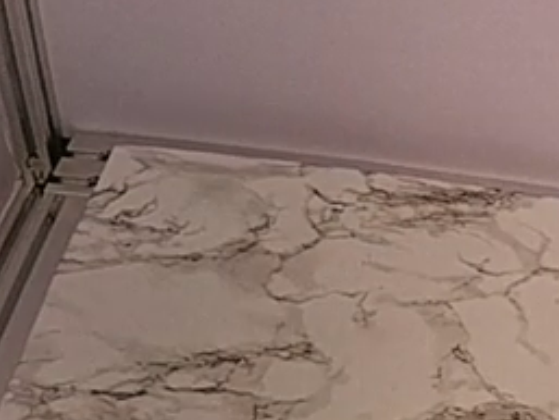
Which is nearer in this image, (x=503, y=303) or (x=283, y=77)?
(x=503, y=303)

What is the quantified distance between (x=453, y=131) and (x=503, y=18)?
97 mm

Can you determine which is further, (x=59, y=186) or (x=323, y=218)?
(x=59, y=186)

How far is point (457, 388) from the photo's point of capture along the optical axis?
0.39 m

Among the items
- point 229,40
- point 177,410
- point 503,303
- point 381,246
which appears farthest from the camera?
point 229,40

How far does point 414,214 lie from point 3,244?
28.4 cm

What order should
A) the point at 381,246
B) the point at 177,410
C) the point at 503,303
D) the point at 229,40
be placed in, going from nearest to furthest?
the point at 177,410, the point at 503,303, the point at 381,246, the point at 229,40

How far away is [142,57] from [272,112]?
4.06 inches

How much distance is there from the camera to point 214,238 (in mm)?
470

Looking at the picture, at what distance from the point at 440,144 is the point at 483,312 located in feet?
0.49

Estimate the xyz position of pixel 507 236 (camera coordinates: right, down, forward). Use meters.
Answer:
(0.154, 0.016, 0.479)

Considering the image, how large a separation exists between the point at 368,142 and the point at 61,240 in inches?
9.08

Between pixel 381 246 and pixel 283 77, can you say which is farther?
pixel 283 77

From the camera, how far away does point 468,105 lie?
50.7 cm

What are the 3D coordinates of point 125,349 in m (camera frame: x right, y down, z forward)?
(-0.088, 0.078, 0.407)

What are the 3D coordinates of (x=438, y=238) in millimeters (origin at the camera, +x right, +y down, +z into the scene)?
(105, 18, 477)

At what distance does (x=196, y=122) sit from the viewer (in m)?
0.55

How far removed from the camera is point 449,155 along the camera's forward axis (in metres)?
0.54

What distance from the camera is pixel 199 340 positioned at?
414mm

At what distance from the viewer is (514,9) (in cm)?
45.1

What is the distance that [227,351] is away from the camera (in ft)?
1.34

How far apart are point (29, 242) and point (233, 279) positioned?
5.85 inches

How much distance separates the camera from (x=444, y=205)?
1.634 feet
